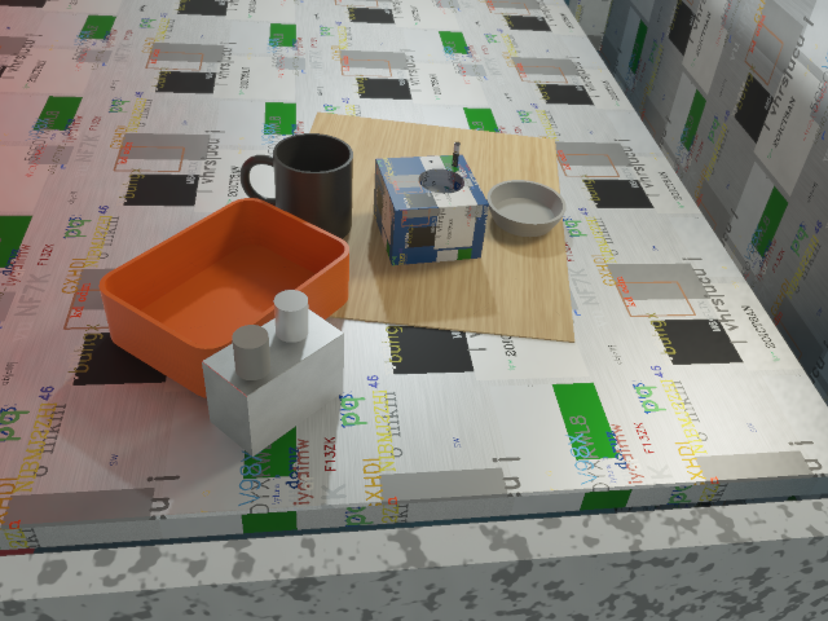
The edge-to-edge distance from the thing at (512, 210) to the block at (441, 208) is 2.5cm.
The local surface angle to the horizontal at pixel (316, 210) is 90 degrees.
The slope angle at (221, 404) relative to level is 90 degrees.
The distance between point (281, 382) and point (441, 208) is 27.0cm.
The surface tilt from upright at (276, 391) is 0 degrees.
